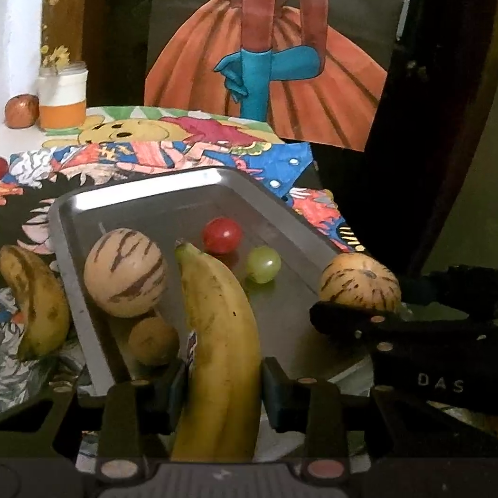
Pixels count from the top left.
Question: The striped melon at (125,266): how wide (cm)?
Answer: The striped melon at (125,266): about 4.9 cm.

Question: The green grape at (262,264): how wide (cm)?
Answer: The green grape at (262,264): about 2.5 cm.

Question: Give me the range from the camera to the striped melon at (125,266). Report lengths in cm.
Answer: 18.9 cm.

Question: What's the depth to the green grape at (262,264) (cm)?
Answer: Roughly 24.8 cm.

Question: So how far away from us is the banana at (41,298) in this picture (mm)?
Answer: Roughly 181 mm from the viewpoint.

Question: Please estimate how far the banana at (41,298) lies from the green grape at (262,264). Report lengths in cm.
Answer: Close to 14.9 cm.

